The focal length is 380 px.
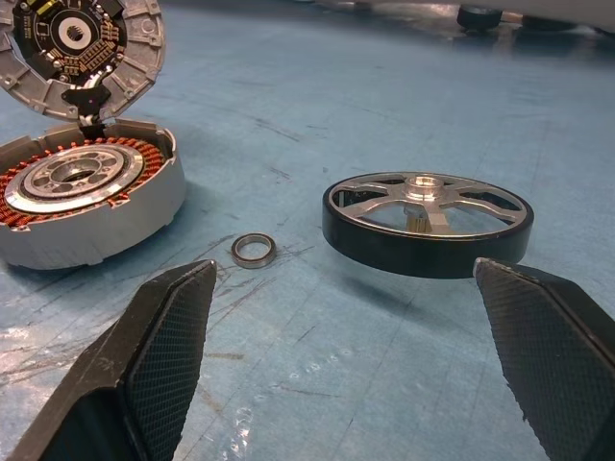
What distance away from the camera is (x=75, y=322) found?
15.1cm

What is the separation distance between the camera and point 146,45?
8.40 inches

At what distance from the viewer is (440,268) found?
0.133m

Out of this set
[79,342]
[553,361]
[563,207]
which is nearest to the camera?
[553,361]

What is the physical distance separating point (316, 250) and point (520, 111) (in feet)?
0.729

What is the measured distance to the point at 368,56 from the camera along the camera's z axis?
0.399 metres

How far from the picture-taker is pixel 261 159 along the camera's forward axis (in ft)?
0.799

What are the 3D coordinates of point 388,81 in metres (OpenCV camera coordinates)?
(0.077, -0.136, 0.344)

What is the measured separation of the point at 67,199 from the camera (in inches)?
6.44

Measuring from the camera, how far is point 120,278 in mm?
168

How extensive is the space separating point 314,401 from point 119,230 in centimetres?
10.5

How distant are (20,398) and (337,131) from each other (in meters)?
0.227

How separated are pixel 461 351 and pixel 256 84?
0.952ft

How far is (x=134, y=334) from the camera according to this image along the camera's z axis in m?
0.065

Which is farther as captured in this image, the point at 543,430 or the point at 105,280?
the point at 105,280

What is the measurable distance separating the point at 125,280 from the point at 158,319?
0.110 meters

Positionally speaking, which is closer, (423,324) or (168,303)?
(168,303)

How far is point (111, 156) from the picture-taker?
0.629 ft

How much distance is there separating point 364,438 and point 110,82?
0.219 m

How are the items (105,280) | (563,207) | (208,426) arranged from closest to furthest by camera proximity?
(208,426)
(105,280)
(563,207)

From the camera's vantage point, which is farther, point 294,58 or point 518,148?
point 294,58

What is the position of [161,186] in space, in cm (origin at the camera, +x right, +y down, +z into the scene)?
(-6.5, -2.0, 17.1)

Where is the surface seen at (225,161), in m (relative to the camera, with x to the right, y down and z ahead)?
(-0.050, -0.044, 0.242)
